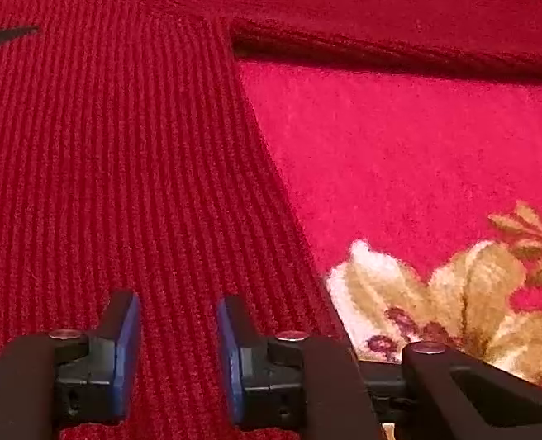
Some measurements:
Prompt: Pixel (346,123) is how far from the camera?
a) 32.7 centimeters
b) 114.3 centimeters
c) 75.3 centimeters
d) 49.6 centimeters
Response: a

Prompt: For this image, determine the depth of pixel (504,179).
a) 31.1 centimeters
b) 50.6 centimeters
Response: a

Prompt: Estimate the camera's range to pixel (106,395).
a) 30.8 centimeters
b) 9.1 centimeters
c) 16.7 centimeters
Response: b

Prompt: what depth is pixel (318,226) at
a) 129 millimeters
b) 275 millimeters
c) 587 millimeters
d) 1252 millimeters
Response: b

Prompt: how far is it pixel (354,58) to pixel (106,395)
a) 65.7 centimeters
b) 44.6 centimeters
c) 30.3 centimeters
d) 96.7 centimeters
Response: c

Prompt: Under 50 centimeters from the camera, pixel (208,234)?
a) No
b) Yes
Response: b

